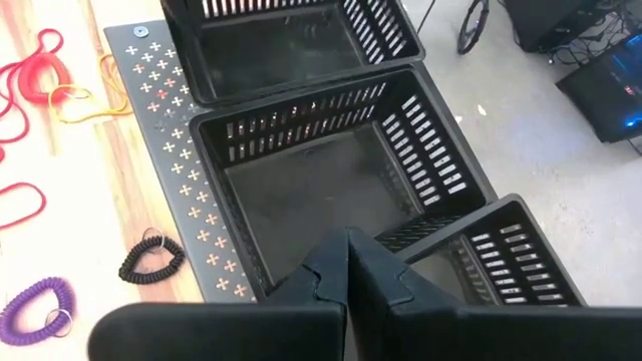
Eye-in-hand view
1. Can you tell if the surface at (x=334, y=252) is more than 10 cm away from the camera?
no
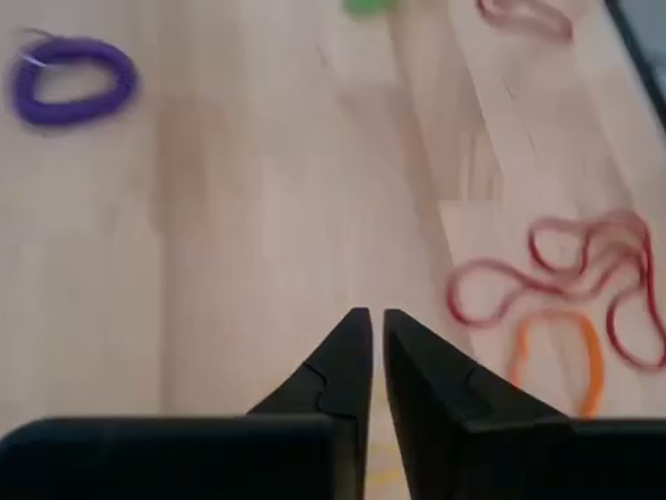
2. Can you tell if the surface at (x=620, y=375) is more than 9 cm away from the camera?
yes
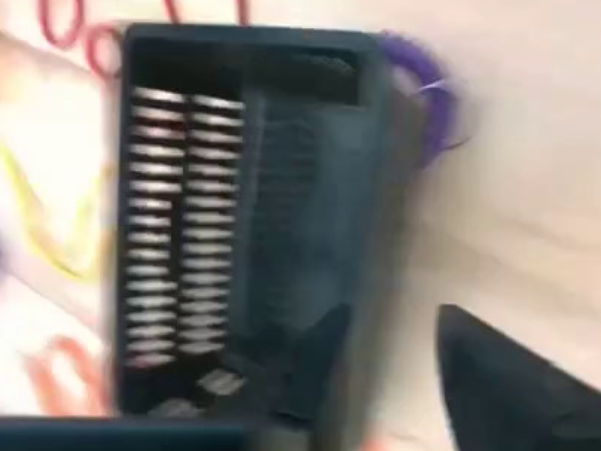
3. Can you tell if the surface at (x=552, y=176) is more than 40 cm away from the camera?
no
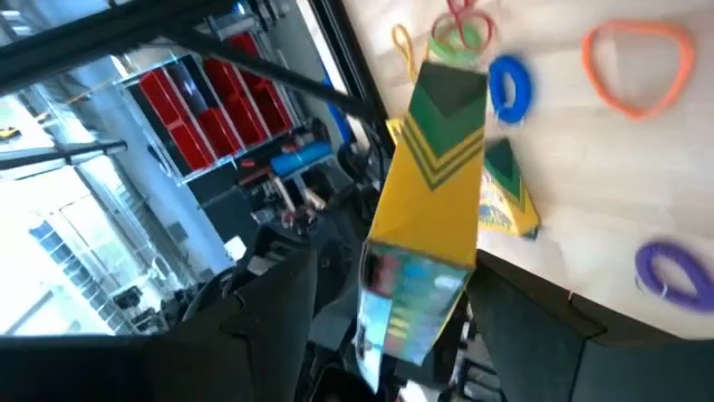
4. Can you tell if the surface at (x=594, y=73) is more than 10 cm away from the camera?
yes
